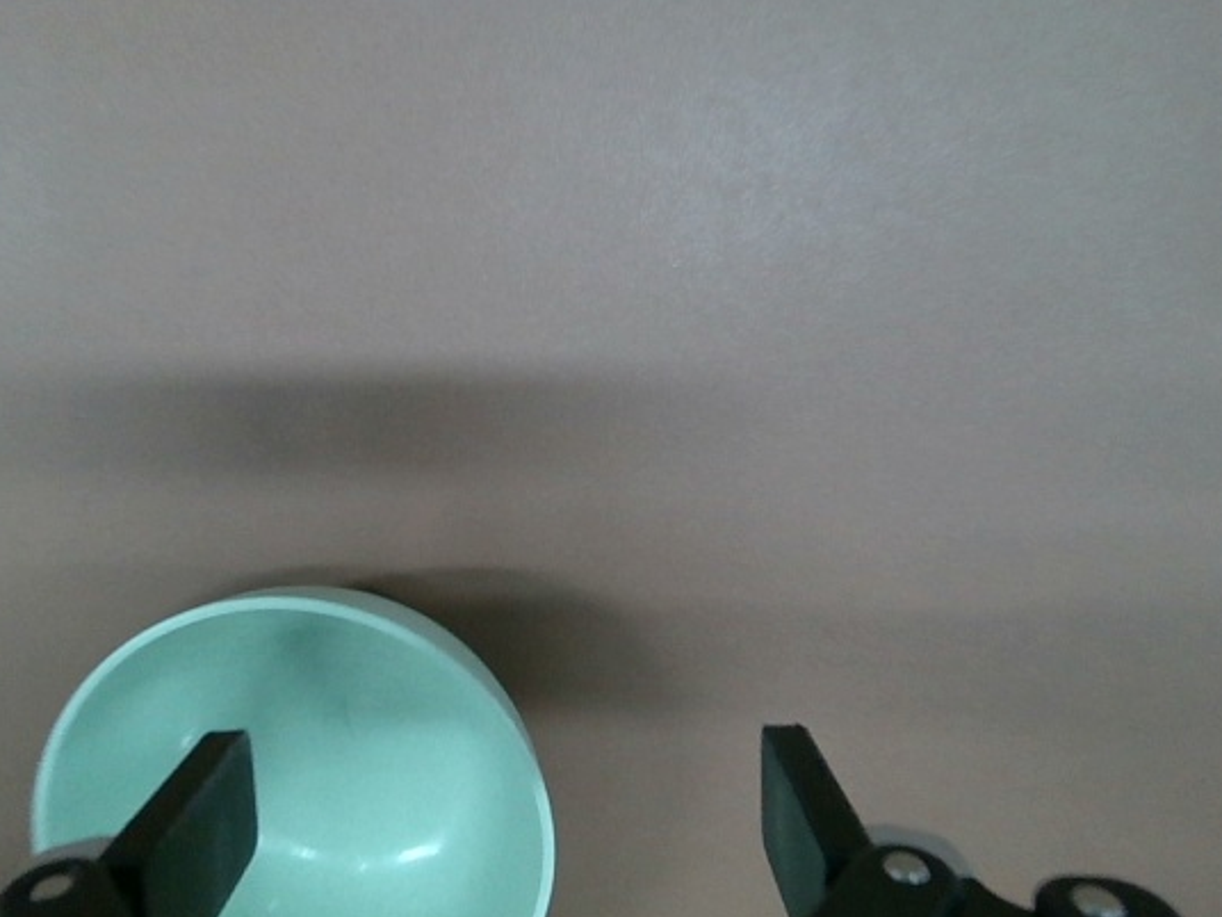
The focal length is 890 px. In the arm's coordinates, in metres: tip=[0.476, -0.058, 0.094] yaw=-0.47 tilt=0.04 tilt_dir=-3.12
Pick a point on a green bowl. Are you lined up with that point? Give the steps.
Green bowl: at (404, 851)
Going straight down, the gripper lands at: (542, 574)
Gap right in the picture ≈ -0.043 m
Gap up in the picture ≈ -0.086 m
Picture right, in the arm's axes = (cos(yaw), sin(yaw)) = (cos(-0.47), sin(-0.47)) = (0.892, -0.453)
Picture up, in the arm's axes = (-sin(yaw), cos(yaw)) = (0.453, 0.892)
Move = gap right × picture right + gap up × picture up = -0.043 × (0.892, -0.453) + (-0.086) × (0.453, 0.892) = (-0.077, -0.057) m
Target = tip + move = (0.476, -0.058) + (-0.077, -0.057) = (0.399, -0.115) m
Length of the move = √((-0.077)² + (-0.057)²) = 0.096 m
Lined up (within 0.02 m)? 0.096 ≥ 0.02, so no
